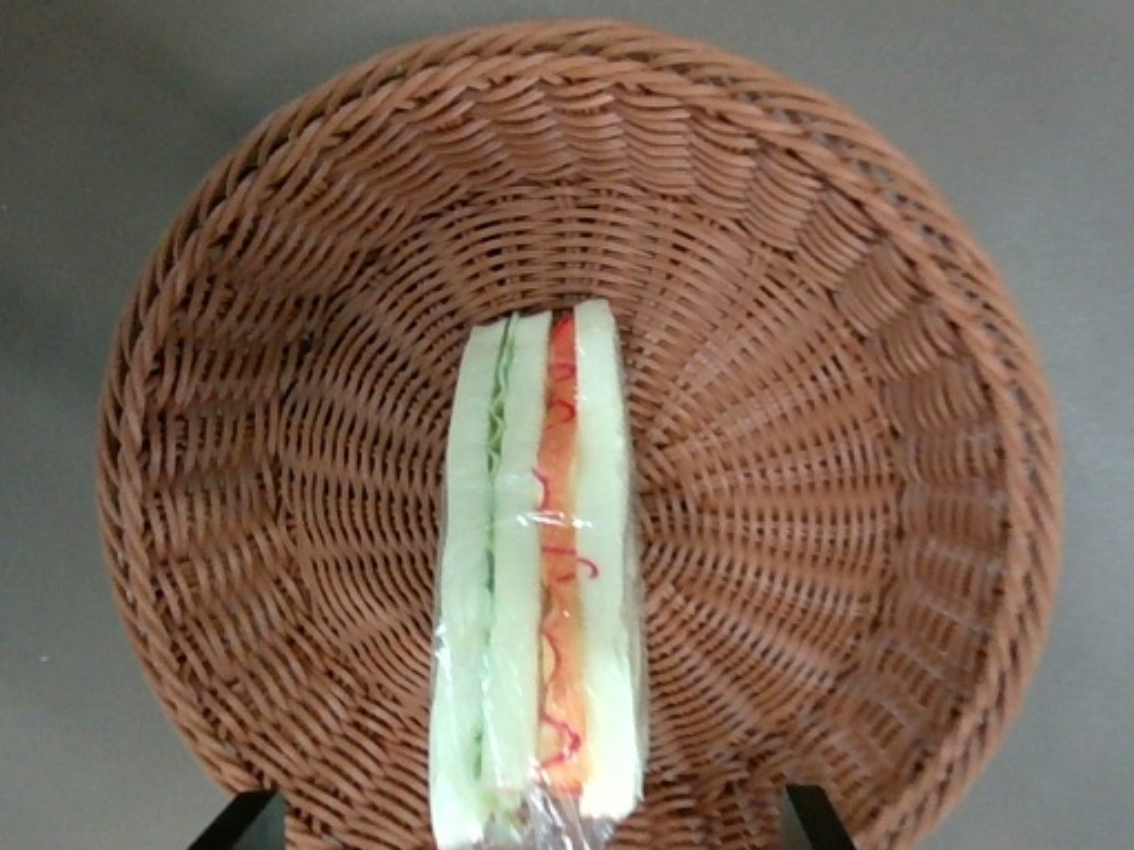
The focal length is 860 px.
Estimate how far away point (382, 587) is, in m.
0.310
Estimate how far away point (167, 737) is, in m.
0.344
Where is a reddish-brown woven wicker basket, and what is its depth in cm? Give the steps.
Position in the image: (844, 425)
Endpoints: (100, 489), (1057, 489)
Span in the image = 1057 - 100 = 957 px
Real span: about 28.8 cm
Depth = focal length * real span / span in the image = 860 * 28.8 / 957 = 25.9 cm
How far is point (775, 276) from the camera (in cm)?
27.9
